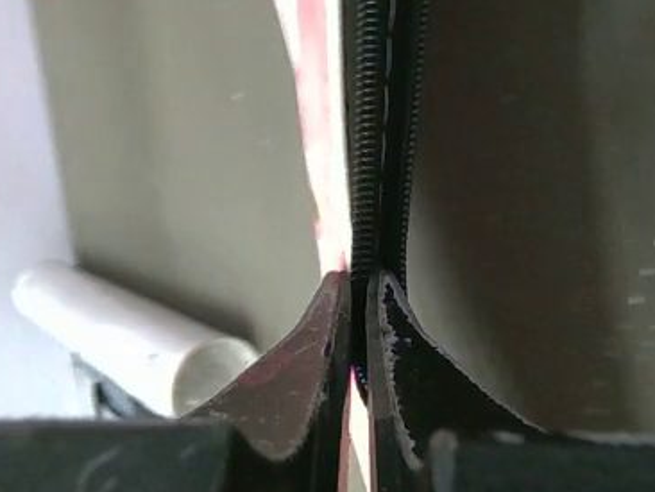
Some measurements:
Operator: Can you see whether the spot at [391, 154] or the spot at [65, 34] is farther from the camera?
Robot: The spot at [65, 34] lies farther out.
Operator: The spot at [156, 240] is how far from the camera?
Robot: Roughly 57.7 centimeters from the viewpoint.
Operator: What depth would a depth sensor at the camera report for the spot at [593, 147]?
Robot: Roughly 22.6 centimeters.
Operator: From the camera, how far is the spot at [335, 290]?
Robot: Looks like 12.8 centimeters.
